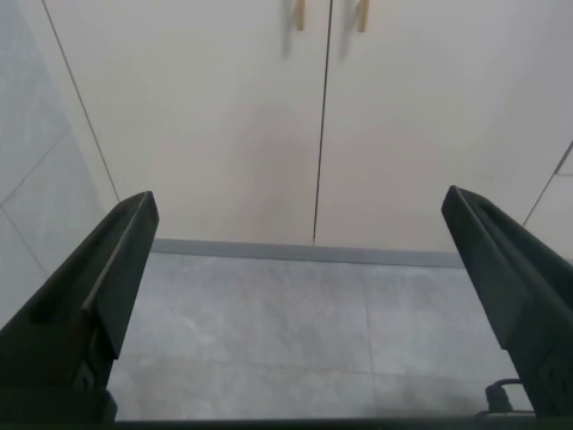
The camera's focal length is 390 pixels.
Q: Which is closer to the camera if you compare pixel (424, 154) and pixel (517, 68)?
[A] pixel (517, 68) [B] pixel (424, 154)
A: A
Q: Which is closer to the camera if you compare the double cabinet doors near (324, 108) and pixel (168, 280)?
[A] the double cabinet doors near (324, 108) [B] pixel (168, 280)
A: A
Q: Which is closer to the camera if you compare pixel (356, 134) and pixel (350, 375)?
[A] pixel (356, 134) [B] pixel (350, 375)
A: A
Q: Which is closer to the camera if you compare pixel (179, 151) and pixel (1, 159)?
[A] pixel (179, 151) [B] pixel (1, 159)
A: B
Q: What's the 3D distance pixel (1, 159) to pixel (168, 280)?
[A] 34cm [B] 52cm [C] 123cm [D] 80cm
A: B
